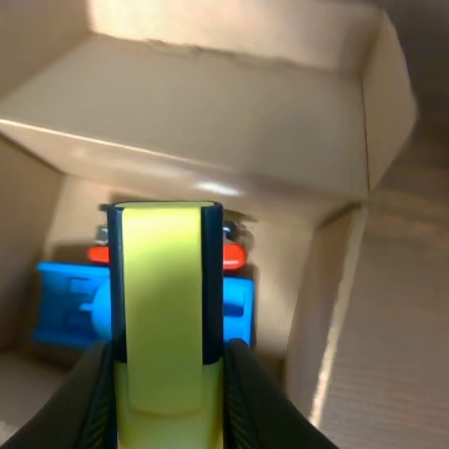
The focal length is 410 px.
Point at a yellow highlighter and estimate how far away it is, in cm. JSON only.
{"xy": [166, 236], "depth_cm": 7.7}
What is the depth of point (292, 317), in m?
0.263
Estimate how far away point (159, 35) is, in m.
0.280
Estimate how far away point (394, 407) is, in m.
0.246
